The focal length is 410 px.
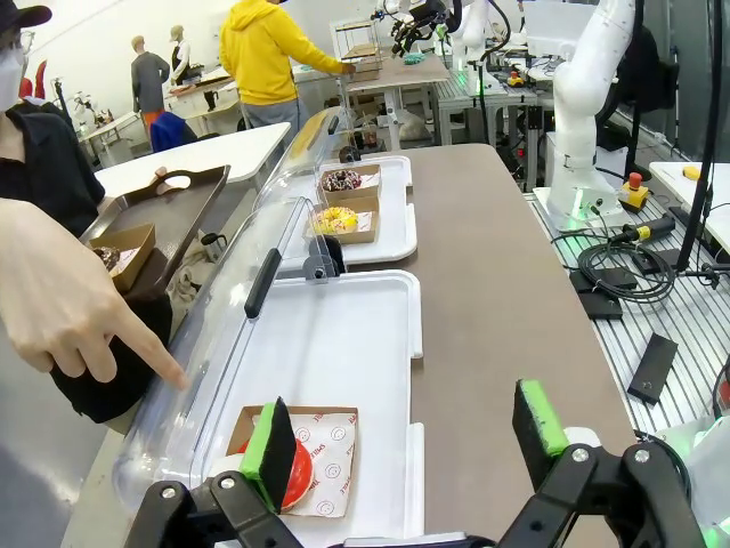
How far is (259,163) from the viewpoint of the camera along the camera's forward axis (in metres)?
1.330

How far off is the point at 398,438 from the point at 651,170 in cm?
116.1

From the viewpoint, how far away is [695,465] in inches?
15.61

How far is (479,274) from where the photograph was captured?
64.9 cm

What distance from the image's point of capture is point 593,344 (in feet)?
1.632

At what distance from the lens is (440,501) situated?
0.375 meters

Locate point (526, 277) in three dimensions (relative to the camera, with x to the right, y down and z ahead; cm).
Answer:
(26.0, -0.3, 62.8)

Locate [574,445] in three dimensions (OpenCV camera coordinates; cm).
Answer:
(5.3, 4.1, 8.9)

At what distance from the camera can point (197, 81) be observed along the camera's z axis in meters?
4.087

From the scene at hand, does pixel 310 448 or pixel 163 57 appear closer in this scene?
pixel 310 448

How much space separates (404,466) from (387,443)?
39 millimetres

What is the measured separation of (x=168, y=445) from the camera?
0.270m

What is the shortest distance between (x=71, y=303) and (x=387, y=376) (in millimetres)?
380

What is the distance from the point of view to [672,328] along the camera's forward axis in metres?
0.645

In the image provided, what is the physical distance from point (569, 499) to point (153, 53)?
515.3cm

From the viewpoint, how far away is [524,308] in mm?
575

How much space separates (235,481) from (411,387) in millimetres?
426

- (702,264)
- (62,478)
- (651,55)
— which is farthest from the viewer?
(651,55)

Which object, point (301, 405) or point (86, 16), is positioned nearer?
point (301, 405)

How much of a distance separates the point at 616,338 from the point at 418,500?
20.97 inches

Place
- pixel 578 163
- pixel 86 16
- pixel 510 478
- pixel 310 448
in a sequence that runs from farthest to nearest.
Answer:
1. pixel 86 16
2. pixel 578 163
3. pixel 310 448
4. pixel 510 478

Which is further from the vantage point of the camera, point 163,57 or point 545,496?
point 163,57

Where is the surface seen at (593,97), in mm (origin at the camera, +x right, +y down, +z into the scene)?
(506, -400, 752)
